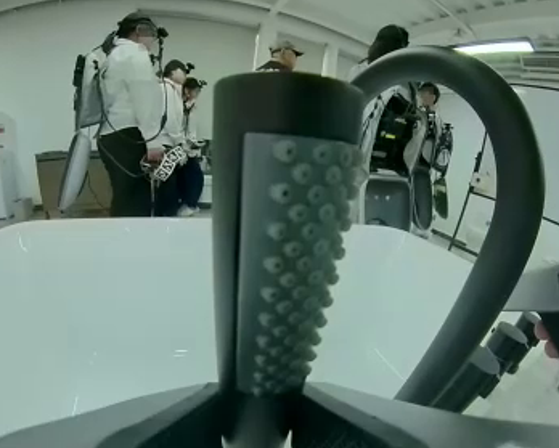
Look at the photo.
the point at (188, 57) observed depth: 270.5 centimetres
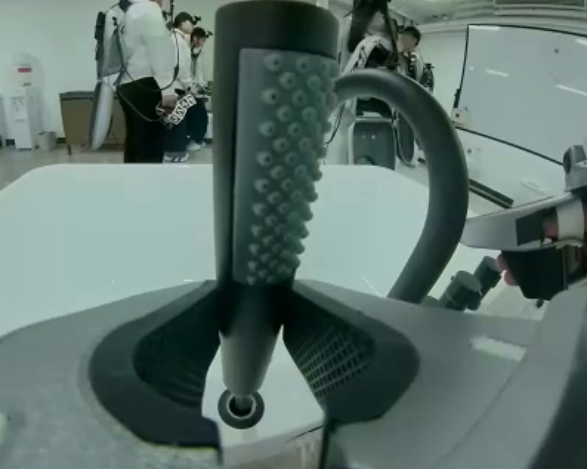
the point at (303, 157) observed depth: 6.2 centimetres
